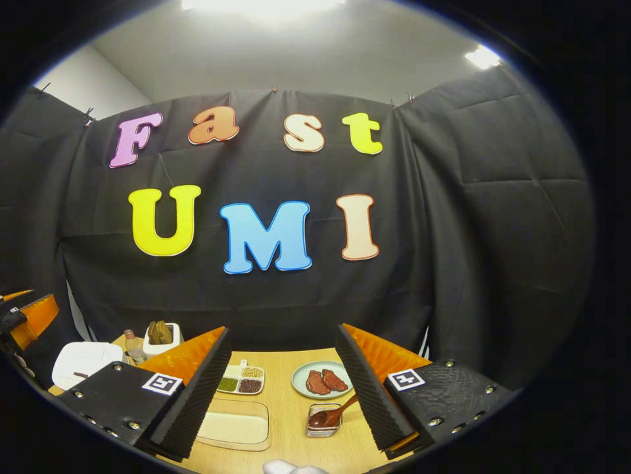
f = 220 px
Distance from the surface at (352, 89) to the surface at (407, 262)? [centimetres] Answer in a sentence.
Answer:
The surface at (352, 89) lies at a distance from the surface at (407, 262) of about 128.7 centimeters.
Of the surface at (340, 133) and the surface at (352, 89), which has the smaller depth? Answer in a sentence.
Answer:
From the camera's viewpoint, the closer of the surface at (340, 133) and the surface at (352, 89) is the surface at (340, 133).
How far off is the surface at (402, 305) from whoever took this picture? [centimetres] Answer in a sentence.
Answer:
The distance between the camera and the surface at (402, 305) comes out to 91.3 centimeters.
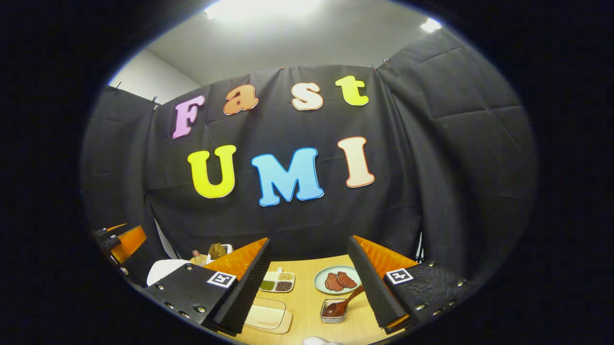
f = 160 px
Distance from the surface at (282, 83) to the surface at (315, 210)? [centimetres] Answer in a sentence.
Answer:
The surface at (282, 83) lies at a distance from the surface at (315, 210) of about 93.2 centimeters.
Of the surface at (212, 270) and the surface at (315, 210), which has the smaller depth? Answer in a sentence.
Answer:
From the camera's viewpoint, the closer of the surface at (212, 270) and the surface at (315, 210) is the surface at (212, 270).
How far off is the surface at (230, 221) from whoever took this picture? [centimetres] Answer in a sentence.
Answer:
The distance between the camera and the surface at (230, 221) comes out to 77.1 centimeters.
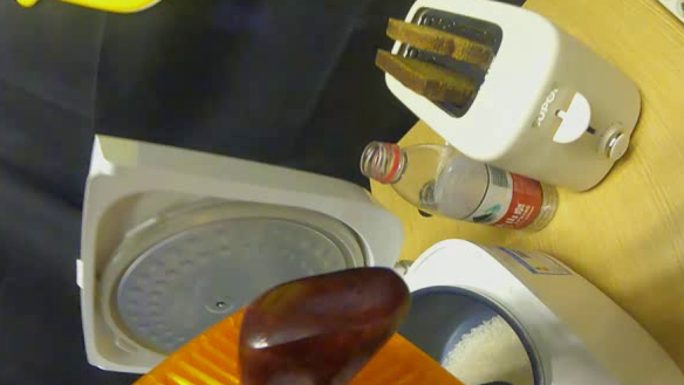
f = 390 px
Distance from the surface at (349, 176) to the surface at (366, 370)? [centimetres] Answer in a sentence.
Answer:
The surface at (349, 176) lies at a distance from the surface at (366, 370) of about 60.8 centimeters.
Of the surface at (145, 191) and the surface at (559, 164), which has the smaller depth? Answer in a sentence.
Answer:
From the camera's viewpoint, the closer of the surface at (145, 191) and the surface at (559, 164) is the surface at (145, 191).
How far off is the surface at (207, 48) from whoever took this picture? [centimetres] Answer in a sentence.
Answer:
The distance between the camera and the surface at (207, 48) comes out to 49.5 centimeters.
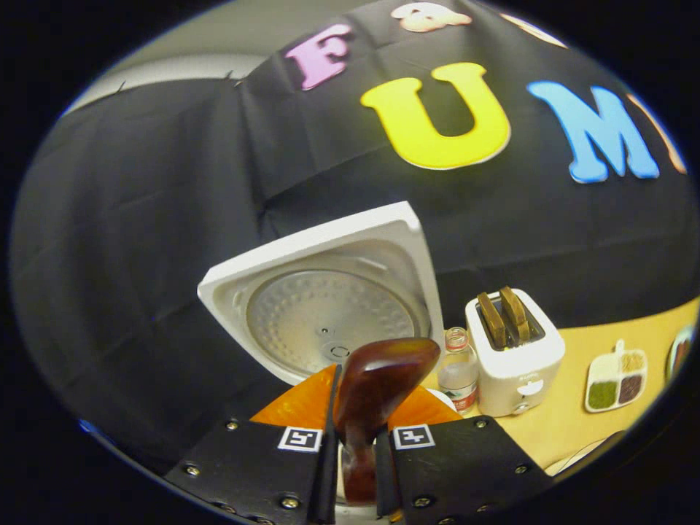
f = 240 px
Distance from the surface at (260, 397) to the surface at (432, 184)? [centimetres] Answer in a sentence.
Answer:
The surface at (260, 397) lies at a distance from the surface at (432, 184) of about 118.7 centimeters.
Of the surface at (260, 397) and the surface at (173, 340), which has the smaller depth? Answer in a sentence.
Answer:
From the camera's viewpoint, the closer of the surface at (260, 397) and the surface at (173, 340) is the surface at (173, 340).
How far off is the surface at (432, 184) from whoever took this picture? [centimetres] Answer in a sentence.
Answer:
The distance between the camera and the surface at (432, 184) comes out to 50.5 centimeters.
